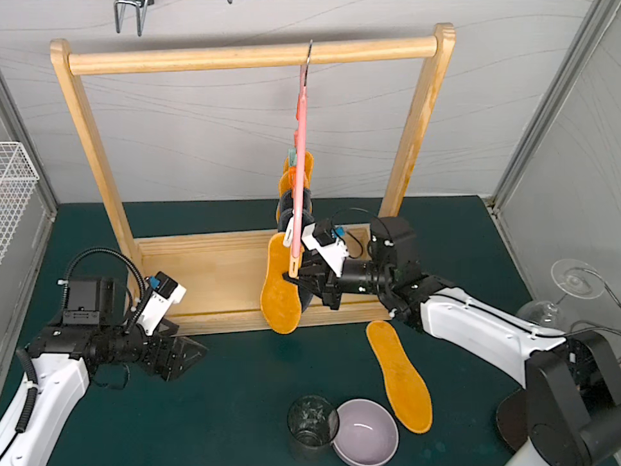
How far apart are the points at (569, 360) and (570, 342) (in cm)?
2.5
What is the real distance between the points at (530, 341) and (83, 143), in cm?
64.9
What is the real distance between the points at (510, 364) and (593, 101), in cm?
69.8
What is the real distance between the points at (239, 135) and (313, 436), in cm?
67.6
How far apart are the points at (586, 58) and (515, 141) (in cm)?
23.5
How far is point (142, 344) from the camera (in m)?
0.706
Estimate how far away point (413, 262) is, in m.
0.705
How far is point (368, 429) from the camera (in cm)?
85.3
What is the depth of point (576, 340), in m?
0.497
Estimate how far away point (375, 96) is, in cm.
104.5
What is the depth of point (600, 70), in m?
0.925
